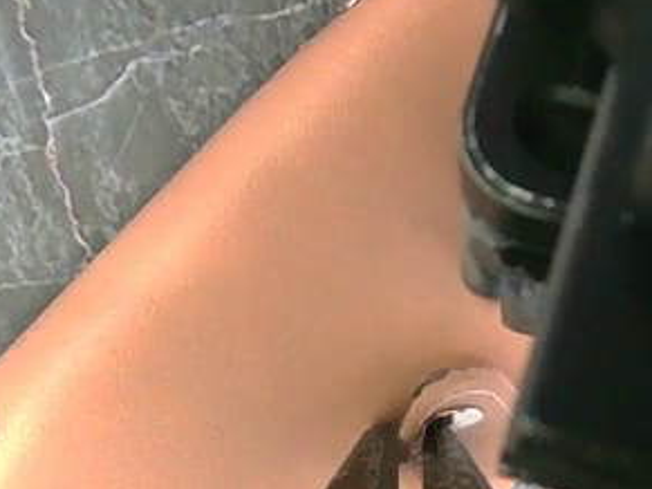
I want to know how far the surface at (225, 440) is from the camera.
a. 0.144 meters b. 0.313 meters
a. 0.144 meters
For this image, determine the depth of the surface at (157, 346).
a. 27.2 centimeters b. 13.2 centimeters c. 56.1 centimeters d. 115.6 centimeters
b. 13.2 centimeters
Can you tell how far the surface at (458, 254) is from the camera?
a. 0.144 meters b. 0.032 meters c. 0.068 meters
a. 0.144 meters
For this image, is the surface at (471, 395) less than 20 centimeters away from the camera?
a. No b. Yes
b. Yes
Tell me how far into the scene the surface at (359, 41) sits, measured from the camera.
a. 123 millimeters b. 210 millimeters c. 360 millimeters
a. 123 millimeters
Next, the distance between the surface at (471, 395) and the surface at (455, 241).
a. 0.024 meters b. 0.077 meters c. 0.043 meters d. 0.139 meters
a. 0.024 meters
